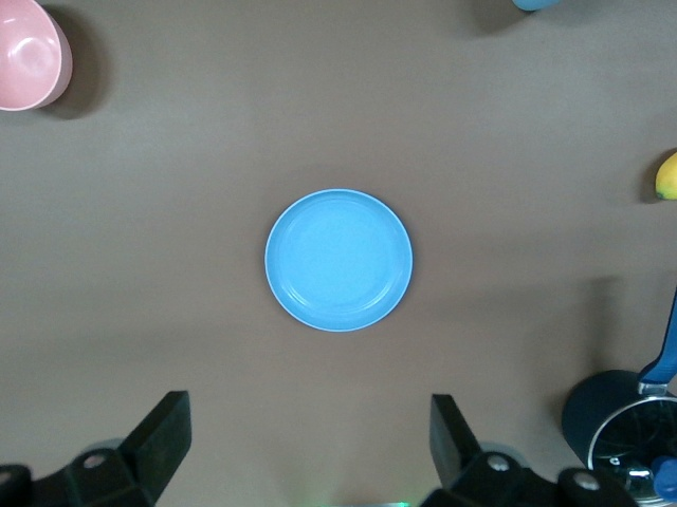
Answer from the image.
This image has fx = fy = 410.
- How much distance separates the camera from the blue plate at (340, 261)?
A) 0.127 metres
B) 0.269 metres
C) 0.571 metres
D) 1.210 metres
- C)
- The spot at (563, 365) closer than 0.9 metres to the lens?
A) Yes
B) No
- A)
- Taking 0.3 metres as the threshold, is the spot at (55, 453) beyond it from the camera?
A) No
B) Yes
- B)
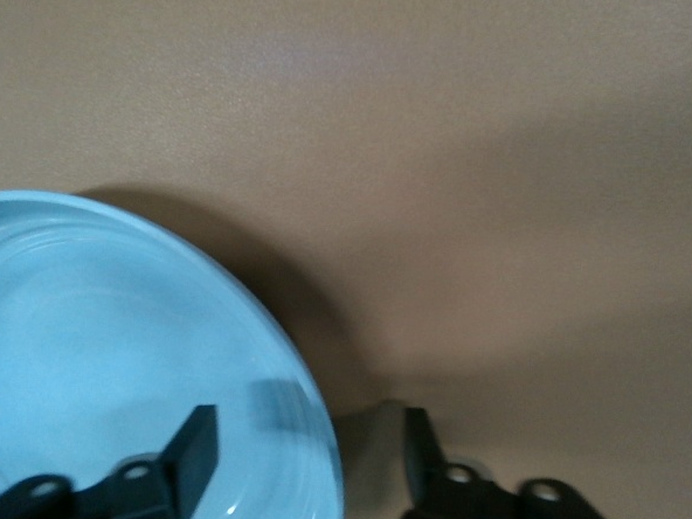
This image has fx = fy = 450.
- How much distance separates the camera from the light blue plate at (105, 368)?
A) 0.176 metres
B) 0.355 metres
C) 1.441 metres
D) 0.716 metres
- A)
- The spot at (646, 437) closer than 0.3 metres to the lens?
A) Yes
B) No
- A)
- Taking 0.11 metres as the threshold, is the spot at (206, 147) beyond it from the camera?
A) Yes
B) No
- A)
